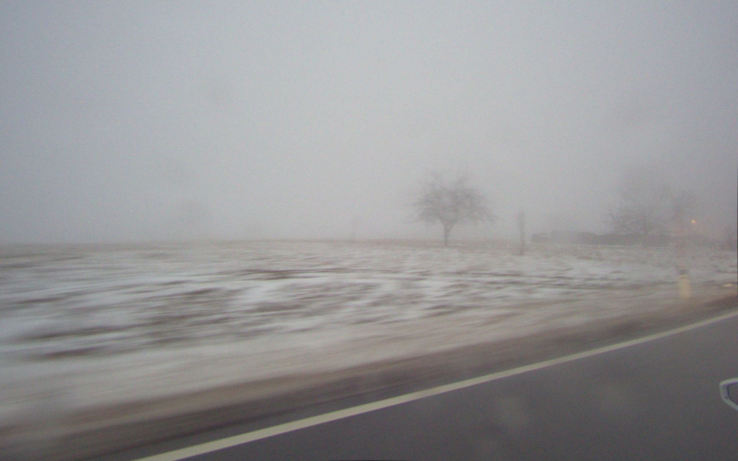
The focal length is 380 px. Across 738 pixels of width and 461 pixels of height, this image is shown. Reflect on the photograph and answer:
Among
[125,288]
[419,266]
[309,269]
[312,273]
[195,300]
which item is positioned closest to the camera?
[195,300]

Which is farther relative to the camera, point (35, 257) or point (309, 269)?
point (35, 257)

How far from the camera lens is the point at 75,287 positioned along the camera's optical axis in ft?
28.0

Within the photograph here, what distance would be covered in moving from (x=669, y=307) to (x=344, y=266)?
33.6 feet

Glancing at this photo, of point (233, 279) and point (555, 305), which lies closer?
point (555, 305)

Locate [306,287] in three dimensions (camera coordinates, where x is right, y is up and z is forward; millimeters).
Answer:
(-1671, -1322, 9643)

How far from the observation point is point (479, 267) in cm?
1476

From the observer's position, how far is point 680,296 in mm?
8941

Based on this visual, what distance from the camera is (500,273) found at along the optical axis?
45.3 feet

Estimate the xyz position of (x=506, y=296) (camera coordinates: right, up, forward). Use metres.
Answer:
(3.12, -1.40, 8.77)

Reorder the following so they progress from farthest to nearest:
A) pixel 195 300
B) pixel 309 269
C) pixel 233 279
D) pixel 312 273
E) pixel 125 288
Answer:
pixel 309 269 → pixel 312 273 → pixel 233 279 → pixel 125 288 → pixel 195 300

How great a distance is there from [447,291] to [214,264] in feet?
29.9

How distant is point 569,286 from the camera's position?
11461 millimetres

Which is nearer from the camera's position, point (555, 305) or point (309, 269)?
point (555, 305)

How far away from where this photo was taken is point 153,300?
7.89 m

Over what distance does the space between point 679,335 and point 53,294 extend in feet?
45.6

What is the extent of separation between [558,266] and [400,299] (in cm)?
1091

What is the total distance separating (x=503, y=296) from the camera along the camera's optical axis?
346 inches

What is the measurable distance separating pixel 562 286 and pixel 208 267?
11642 millimetres

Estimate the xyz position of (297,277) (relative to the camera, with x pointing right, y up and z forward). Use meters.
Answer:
(-2.26, -1.27, 11.43)

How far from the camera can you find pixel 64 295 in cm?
774

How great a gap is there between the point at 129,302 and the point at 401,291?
18.8 feet

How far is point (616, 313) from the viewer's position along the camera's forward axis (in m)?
6.89
